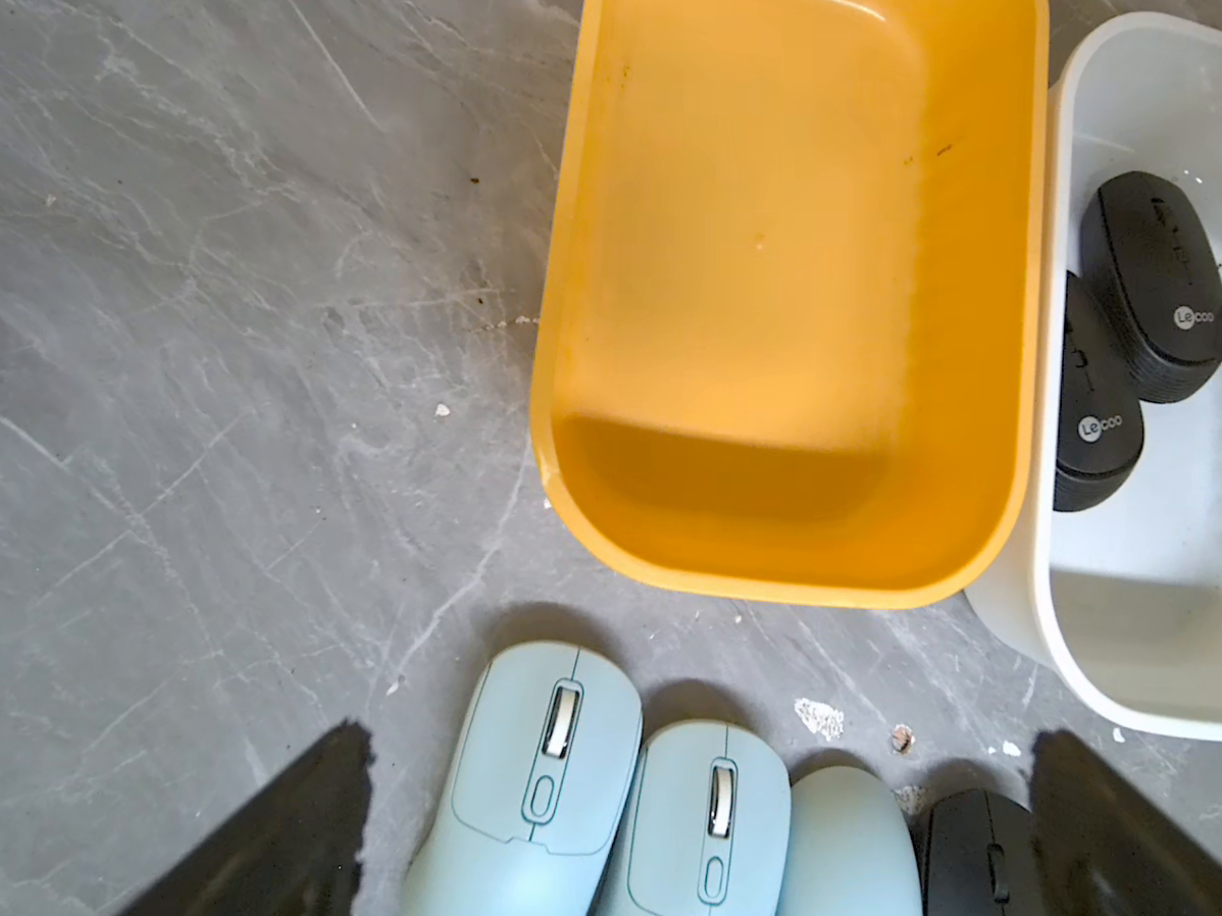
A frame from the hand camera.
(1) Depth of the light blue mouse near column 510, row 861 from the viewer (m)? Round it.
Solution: That's 0.20 m.
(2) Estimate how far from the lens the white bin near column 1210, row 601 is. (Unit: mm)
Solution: Depth: 303 mm.
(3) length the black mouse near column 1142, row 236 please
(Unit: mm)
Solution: Approximately 88 mm.
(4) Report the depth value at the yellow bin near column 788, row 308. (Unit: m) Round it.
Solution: 0.28 m, roughly.
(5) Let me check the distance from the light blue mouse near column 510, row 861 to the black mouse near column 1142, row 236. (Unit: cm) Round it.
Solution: Around 32 cm.
